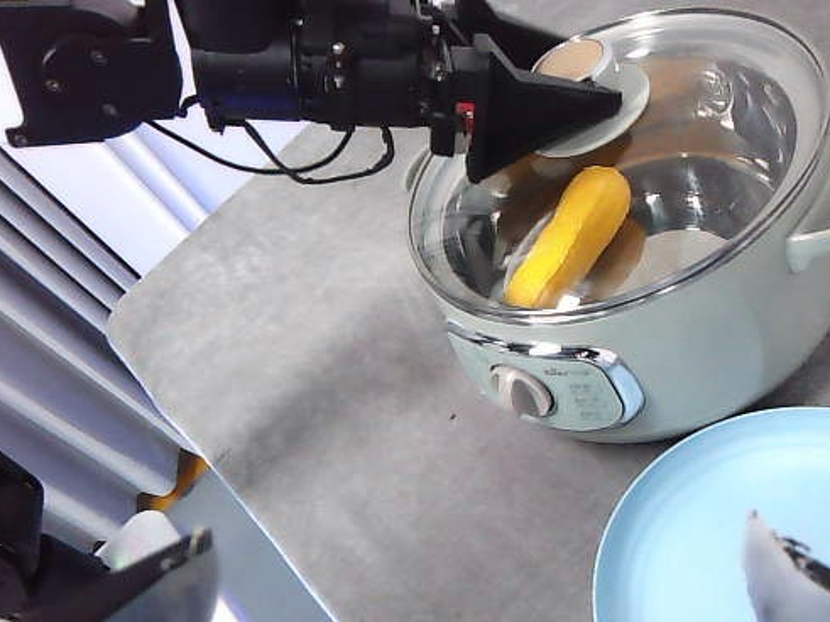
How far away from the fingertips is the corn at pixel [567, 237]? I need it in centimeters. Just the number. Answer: 37.2
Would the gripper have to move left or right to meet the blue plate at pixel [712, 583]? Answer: right
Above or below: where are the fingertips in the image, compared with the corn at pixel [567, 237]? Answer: below
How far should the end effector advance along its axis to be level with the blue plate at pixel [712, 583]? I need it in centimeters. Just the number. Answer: 22.5
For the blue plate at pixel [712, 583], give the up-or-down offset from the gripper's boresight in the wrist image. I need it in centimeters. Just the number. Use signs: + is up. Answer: -16.2
